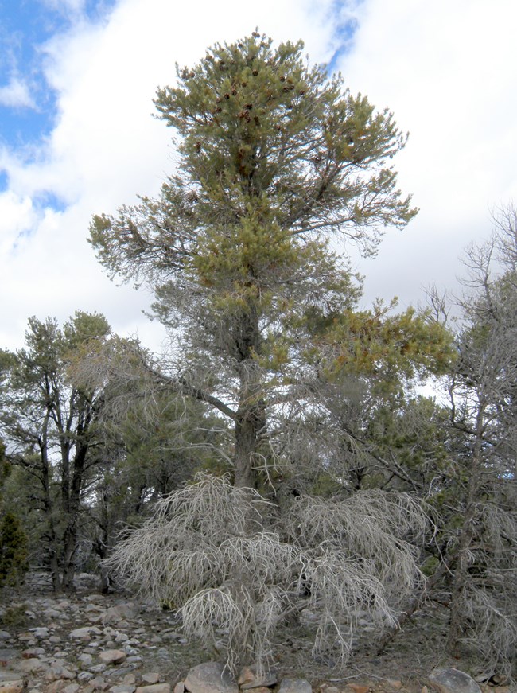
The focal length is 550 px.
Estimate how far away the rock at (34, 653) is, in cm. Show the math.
Edges: (22, 654), (44, 651)
Actual size ~ 33.3 cm
Apparent size = sqrt((44 - 22)**2 + (654 - 651)**2) = 22 px
Depth = focal length * actual size / apparent size = 550 * 33.3 / 22 = 832.5 cm
